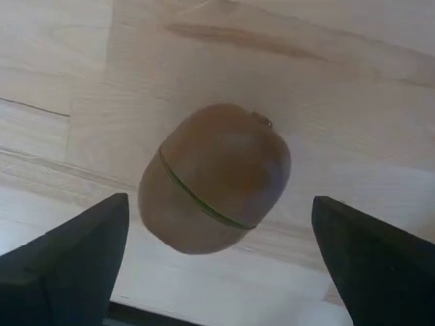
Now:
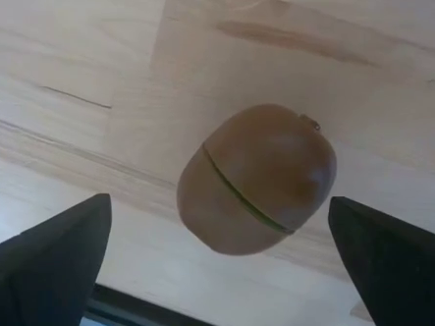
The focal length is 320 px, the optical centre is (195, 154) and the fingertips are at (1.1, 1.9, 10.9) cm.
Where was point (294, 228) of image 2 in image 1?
[254, 224]
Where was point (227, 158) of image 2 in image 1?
[182, 161]
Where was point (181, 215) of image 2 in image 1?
[143, 219]
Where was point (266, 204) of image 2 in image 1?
[222, 204]
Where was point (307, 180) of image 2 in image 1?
[262, 176]
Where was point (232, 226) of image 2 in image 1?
[192, 227]
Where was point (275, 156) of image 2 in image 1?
[227, 156]
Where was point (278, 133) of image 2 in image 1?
[228, 132]
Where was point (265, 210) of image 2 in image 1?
[222, 209]
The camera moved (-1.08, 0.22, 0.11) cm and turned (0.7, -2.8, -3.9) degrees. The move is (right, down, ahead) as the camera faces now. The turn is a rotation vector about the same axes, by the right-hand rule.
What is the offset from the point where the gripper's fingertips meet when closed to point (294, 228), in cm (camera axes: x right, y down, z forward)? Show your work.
Match in image 1: (254, 224)
Lens distortion: small
Without the rotation = (254, 224) rotated by (-0.7, 2.8, 3.9) degrees = (265, 233)
Disparity in x = 265 - 294 = -29 px
Pixels from centre = 265 - 195 = 70 px
Depth = (focal length × move right - pixels from centre × move ahead) / disparity = (320 × (-1.08) - 70 × 0.11) / (-29) = (-345.6 - 7.7) / (-29) = -353.3 / (-29) = 12.2 cm
Right of the camera = (x - centre x) × depth / focal length = (294 - 195) × 12.2 / 320 = 3.8 cm
Down from the camera = (y - centre y) × depth / focal length = (228 - 154) × 12.2 / 320 = 2.8 cm
From the fingertips = (right, down, depth) - fingertips = (3.8, 2.8, 12.2) - (1.1, 1.9, 10.9) = (2.7, 0.9, 1.3) cm
Is that point where the fingertips would close? maybe
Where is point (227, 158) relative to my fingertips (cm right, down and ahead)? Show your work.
Match in image 1: (182, 161)
Lens distortion: small
Without the rotation = (182, 161) rotated by (-0.7, 2.8, 3.9) degrees = (197, 165)
Disparity in x = 197 - 227 = -30 px
Pixels from centre = 197 - 195 = 2 px
Depth = (focal length × move right - pixels from centre × move ahead) / disparity = (320 × (-1.08) - 2 × 0.11) / (-30) = (-345.6 - 0.22) / (-30) = -345.82 / (-30) = 11.5 cm
Right of the camera = (x - centre x) × depth / focal length = (227 - 195) × 11.5 / 320 = 1.1 cm
Down from the camera = (y - centre y) × depth / focal length = (158 - 154) × 11.5 / 320 = 0.1 cm
From the fingertips = (right, down, depth) - fingertips = (1.1, 0.1, 11.5) - (1.1, 1.9, 10.9) = (0.0, -1.8, 0.6) cm
Is that point where the fingertips would close? maybe
